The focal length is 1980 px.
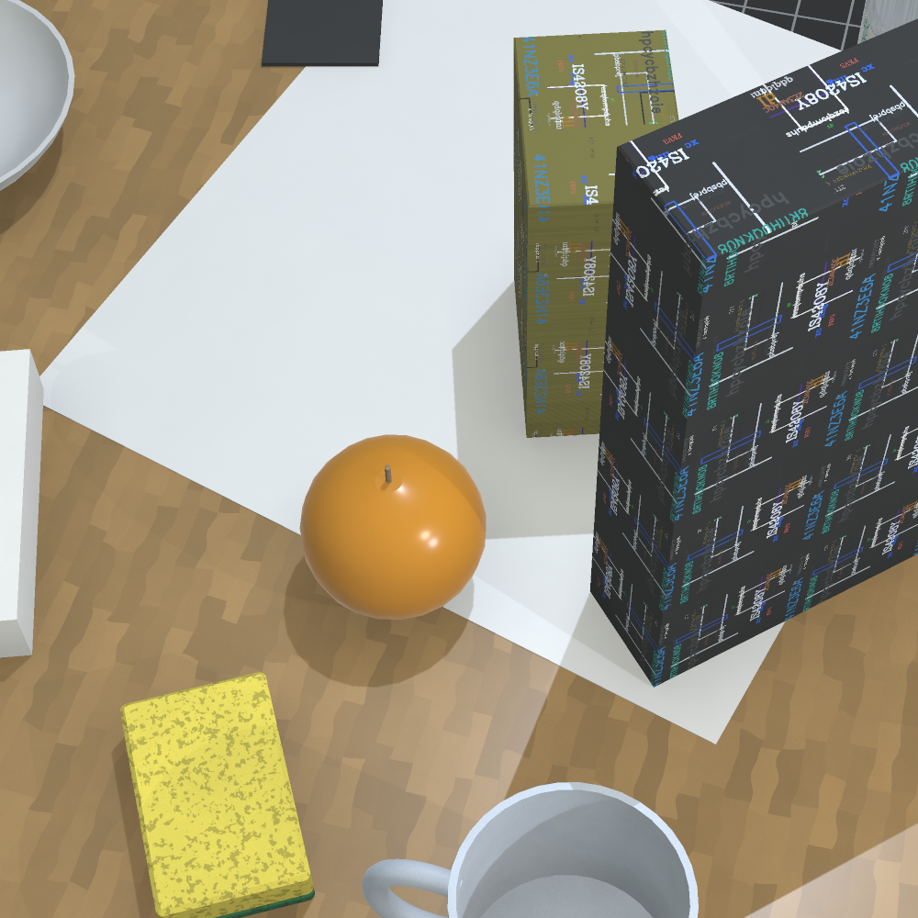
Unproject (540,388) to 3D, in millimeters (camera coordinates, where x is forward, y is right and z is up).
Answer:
(895, 37, 32)

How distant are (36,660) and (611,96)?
34.8 cm

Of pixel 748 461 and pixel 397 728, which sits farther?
pixel 397 728

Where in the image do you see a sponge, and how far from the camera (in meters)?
(216, 801), 0.805 meters

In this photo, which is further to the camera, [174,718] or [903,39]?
[174,718]

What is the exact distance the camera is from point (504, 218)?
3.290 ft

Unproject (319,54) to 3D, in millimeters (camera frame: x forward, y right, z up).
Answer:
(1066, -75, 218)

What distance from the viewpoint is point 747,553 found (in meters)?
0.80

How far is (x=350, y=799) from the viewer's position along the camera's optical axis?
830mm

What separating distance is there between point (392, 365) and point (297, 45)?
0.22 m

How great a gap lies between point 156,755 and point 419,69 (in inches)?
16.73

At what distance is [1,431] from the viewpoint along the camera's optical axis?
0.90m

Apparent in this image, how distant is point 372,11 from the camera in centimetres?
108.3

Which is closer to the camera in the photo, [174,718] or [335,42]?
[174,718]

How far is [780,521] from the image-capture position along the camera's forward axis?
0.79 meters

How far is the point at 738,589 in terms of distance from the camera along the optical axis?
81.9 centimetres

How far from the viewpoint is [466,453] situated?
924 millimetres

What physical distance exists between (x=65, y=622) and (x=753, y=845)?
315mm
